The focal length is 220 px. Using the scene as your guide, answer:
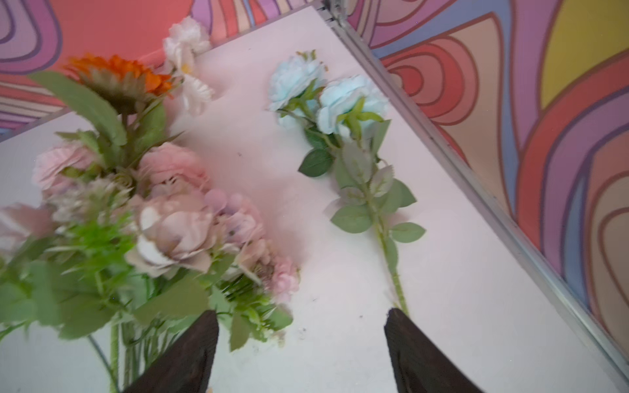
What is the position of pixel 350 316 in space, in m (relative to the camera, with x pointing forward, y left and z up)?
(0.214, -0.045, -0.109)

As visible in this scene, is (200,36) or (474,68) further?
(200,36)

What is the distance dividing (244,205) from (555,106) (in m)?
0.281

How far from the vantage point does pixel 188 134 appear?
0.295m

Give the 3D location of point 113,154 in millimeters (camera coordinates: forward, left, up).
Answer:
(240, 208, 42)

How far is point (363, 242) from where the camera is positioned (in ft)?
0.772

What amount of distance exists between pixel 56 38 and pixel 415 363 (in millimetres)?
480

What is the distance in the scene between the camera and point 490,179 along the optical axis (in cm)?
26.5

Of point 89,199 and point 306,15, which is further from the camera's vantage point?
point 306,15

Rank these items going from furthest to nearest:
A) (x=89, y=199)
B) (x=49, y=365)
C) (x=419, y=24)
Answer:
(x=419, y=24)
(x=49, y=365)
(x=89, y=199)

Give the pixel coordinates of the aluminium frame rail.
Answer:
(477, 191)

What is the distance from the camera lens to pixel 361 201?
22.0 centimetres

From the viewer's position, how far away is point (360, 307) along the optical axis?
0.216m

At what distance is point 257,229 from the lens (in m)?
0.194

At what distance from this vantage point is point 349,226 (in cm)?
21.7

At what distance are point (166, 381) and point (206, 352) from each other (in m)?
0.024

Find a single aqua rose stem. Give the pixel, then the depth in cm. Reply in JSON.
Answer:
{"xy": [340, 98], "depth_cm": 23.5}

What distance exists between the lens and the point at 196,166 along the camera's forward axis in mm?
244

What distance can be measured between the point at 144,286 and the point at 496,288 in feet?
0.987
